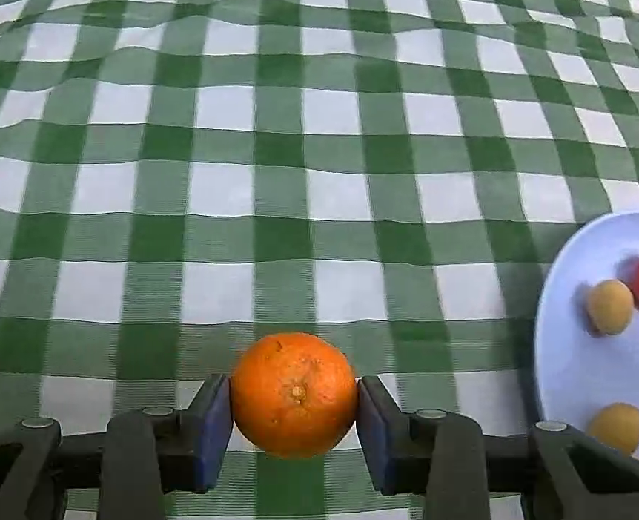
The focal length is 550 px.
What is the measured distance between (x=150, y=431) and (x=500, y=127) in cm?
29.2

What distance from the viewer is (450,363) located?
0.803ft

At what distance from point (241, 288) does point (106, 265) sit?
2.60 inches

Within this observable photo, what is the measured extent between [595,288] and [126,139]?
0.853 feet

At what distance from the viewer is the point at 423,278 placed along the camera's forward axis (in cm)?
26.9

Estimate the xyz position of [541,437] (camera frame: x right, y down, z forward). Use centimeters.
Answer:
(4.1, 3.2, 9.1)

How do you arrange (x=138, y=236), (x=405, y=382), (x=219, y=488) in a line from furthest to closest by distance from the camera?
1. (x=138, y=236)
2. (x=405, y=382)
3. (x=219, y=488)

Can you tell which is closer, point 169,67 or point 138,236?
point 138,236

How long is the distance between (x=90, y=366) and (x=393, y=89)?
235 mm

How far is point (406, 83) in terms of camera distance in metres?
0.331

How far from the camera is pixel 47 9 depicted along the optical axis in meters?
0.332

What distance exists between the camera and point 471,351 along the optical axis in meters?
0.249

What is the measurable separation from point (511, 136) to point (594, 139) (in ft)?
0.213

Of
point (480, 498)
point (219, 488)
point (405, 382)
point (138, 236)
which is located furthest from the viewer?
point (138, 236)

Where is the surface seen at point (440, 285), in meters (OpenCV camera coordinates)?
(0.060, 0.013, 0.268)

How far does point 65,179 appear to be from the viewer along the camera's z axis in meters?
0.268

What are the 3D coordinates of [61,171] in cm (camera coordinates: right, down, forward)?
(-13.7, -4.7, 26.9)

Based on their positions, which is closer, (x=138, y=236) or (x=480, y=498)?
(x=480, y=498)

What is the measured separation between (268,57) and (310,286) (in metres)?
0.156

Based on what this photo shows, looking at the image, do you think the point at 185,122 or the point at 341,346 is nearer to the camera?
the point at 341,346

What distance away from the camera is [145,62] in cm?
31.2

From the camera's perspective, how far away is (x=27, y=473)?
72mm

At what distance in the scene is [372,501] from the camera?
0.684 feet
